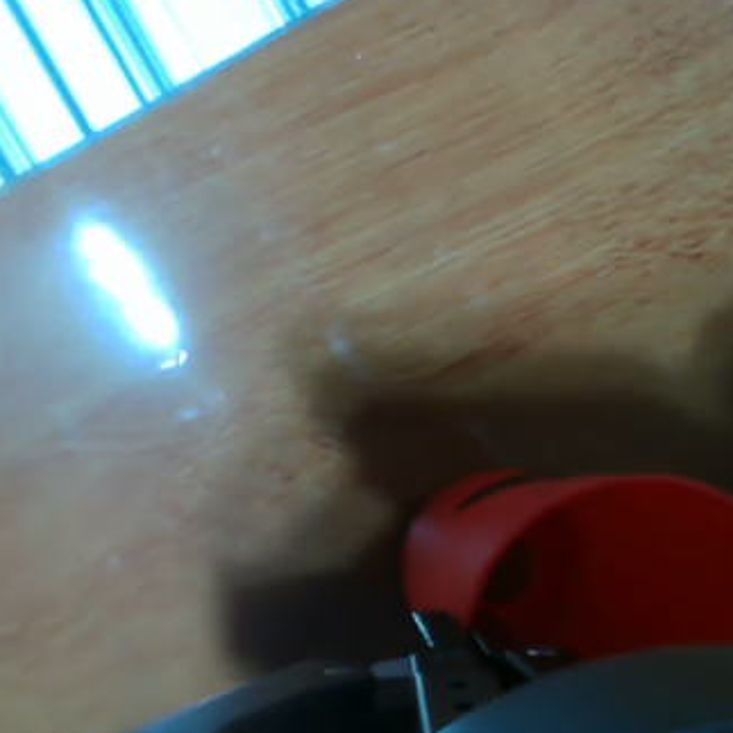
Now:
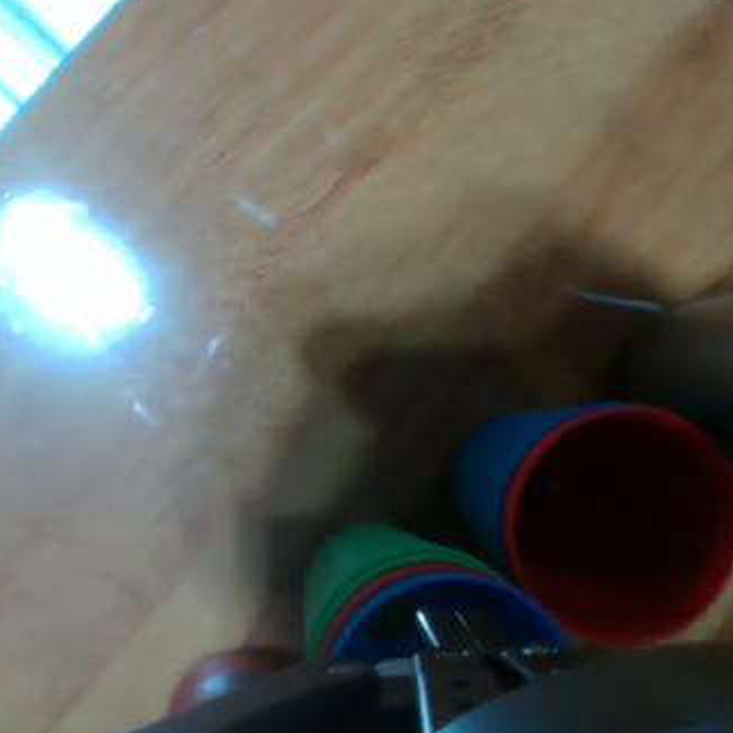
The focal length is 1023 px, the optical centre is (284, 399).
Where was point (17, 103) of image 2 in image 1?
[85, 130]
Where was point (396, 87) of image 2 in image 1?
[572, 261]
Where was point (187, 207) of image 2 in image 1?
[257, 327]
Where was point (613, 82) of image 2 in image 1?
out of view
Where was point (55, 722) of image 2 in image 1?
out of view
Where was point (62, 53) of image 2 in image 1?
[162, 88]
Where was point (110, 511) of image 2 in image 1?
[30, 679]
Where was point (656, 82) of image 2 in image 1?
out of view
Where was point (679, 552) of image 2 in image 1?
out of view
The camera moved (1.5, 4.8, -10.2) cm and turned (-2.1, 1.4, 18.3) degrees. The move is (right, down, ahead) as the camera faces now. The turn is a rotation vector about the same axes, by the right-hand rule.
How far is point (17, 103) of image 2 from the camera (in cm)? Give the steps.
Match in image 1: (85, 130)
Lens distortion: small
Corrected for the turn = (85, 130) rotated by (2.1, -1.4, -18.3) degrees = (-24, 170)
Shift in y = 170 - 103 = 67 px
Pixels from centre = 170 - 399 = -229 px
Depth = (focal length * move down - pixels from centre * move ahead) / shift = (1023 * 4.8 - (-229) * (-10.2)) / 67 = (4910.4 - 2335.8) / 67 = 2574.6 / 67 = 38.4 cm
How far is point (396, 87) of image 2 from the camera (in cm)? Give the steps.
Match in image 1: (572, 261)
Lens distortion: small
Corrected for the turn = (572, 261) rotated by (2.1, -1.4, -18.3) degrees = (484, 144)
Shift in x = 484 - 396 = 88 px
Pixels from centre = 484 - 284 = 200 px
Depth = (focal length * move right - pixels from centre * move ahead) / shift = (1023 * 1.5 - 200 * (-10.2)) / 88 = (1534.5 - (-2040)) / 88 = 3574.5 / 88 = 40.6 cm
